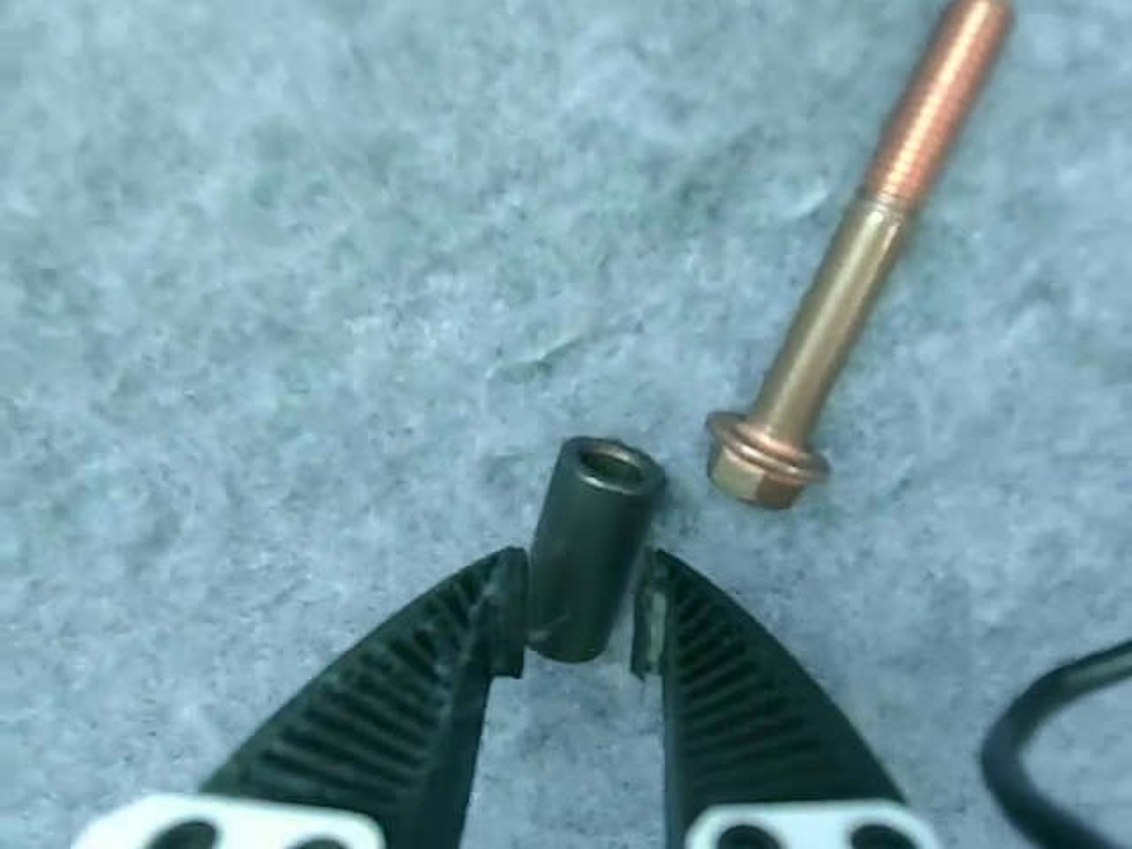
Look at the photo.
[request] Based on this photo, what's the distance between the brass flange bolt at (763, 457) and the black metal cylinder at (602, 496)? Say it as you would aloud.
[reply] One inch
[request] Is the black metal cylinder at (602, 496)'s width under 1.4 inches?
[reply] Yes
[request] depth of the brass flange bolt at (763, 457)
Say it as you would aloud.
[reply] Five inches
